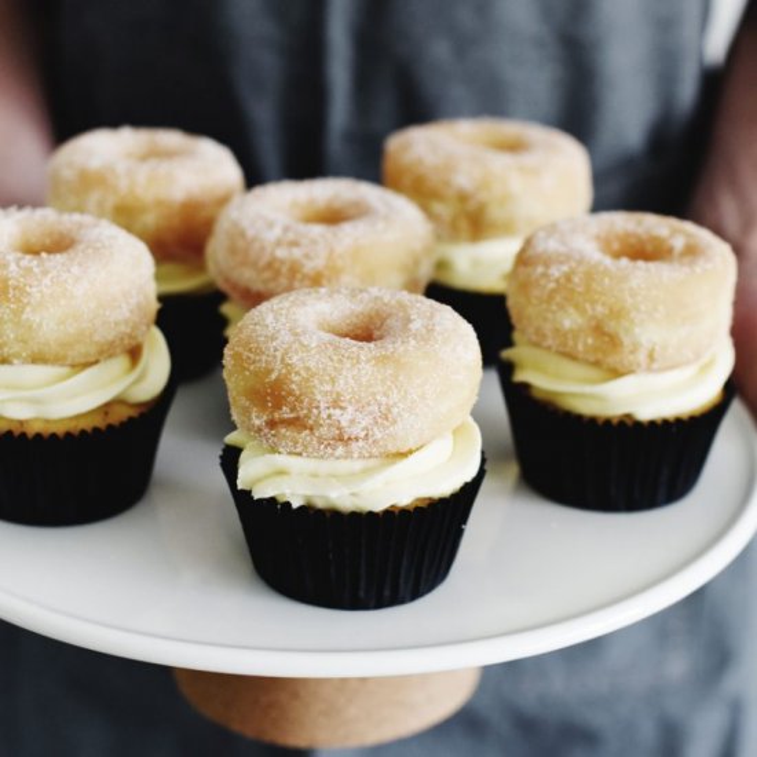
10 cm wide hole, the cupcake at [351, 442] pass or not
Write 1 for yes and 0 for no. 1
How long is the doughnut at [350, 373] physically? 6.6 cm.
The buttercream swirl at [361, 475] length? 6.4 cm.
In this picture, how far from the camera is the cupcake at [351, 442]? 44.3 cm.
